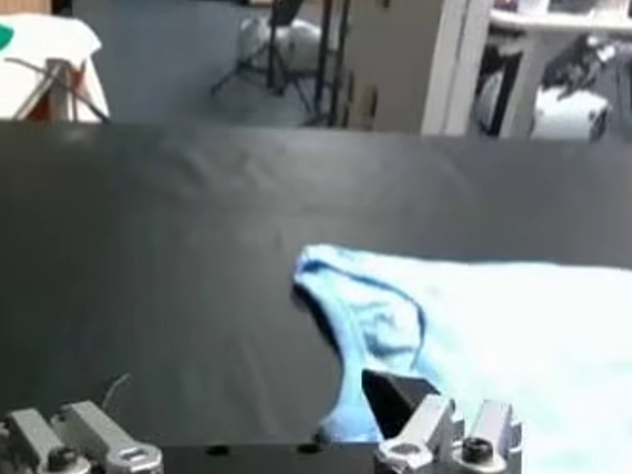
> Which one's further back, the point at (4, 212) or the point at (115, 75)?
The point at (115, 75).
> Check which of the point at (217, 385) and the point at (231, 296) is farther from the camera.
The point at (231, 296).
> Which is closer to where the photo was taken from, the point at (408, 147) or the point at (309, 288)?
The point at (309, 288).
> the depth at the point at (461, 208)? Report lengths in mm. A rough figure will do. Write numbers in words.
Five hundred ninety-five millimetres.
